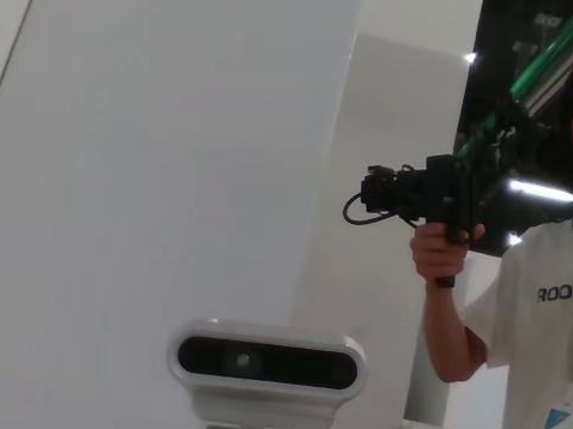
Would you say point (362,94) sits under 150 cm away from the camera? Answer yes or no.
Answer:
No.
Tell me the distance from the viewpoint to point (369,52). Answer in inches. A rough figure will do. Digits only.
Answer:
90
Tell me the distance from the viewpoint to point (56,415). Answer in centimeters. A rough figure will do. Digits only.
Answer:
79
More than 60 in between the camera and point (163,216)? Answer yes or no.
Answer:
No.
